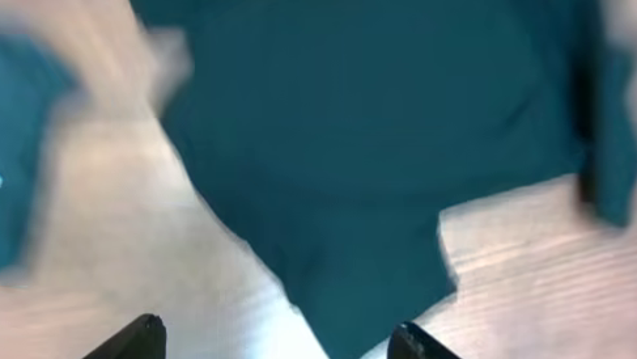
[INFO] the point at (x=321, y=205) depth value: 17.1 in
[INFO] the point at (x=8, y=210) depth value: 14.1 in
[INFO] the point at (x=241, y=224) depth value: 16.7 in
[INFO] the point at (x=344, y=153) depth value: 17.3 in
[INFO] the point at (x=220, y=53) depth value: 16.6 in
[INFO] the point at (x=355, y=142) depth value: 17.4 in
